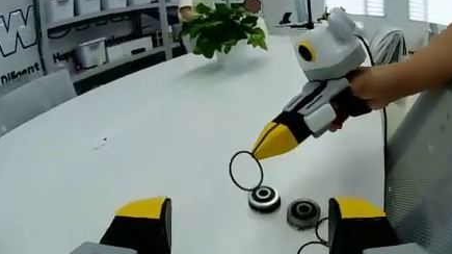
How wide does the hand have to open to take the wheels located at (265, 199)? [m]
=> 0.04 metres
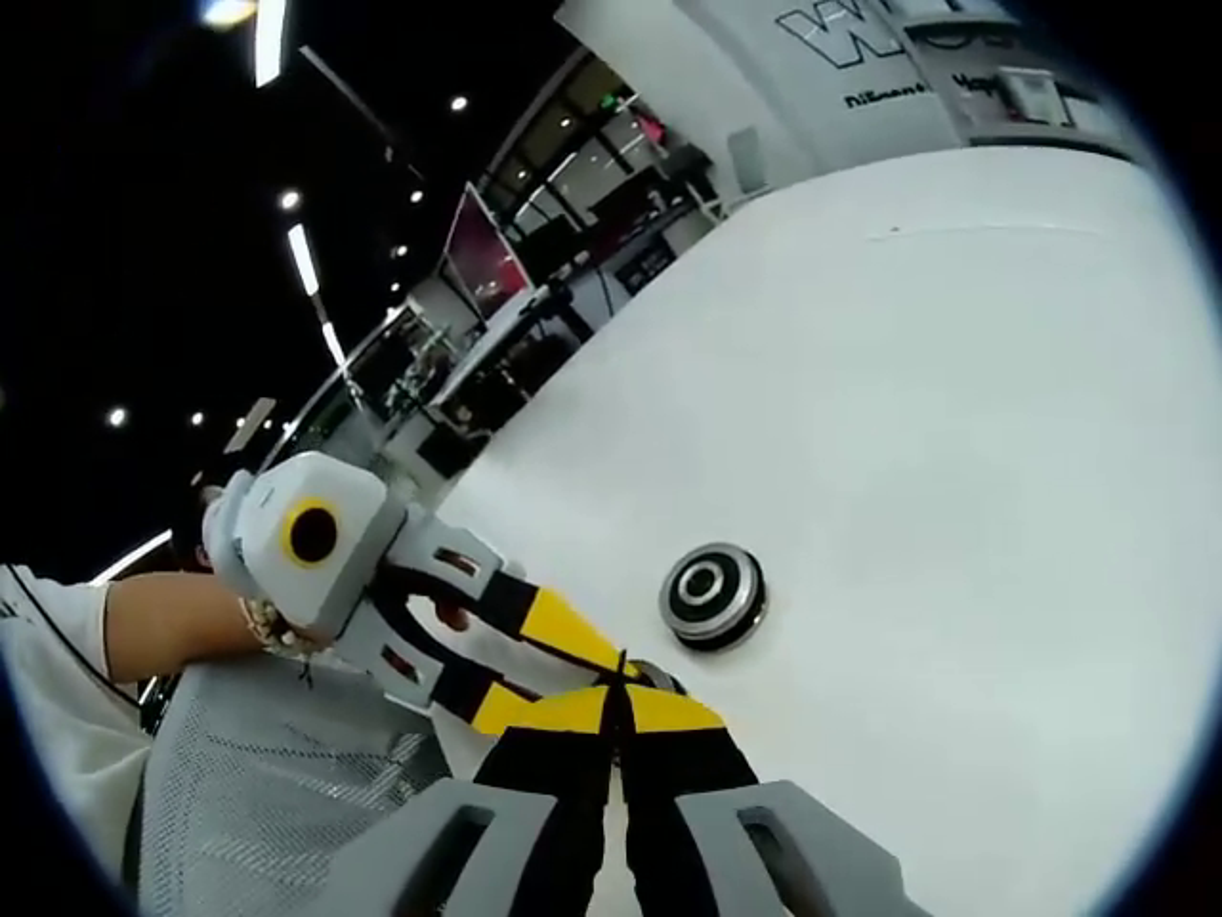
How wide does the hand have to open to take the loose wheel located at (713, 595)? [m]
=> 0.04 metres
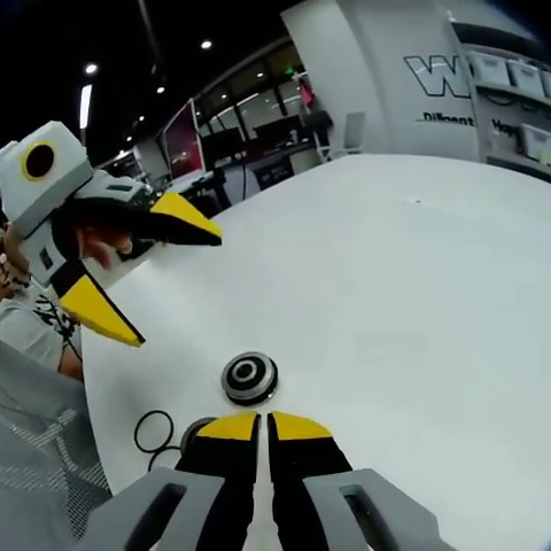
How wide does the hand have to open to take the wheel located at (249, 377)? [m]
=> 0.04 metres
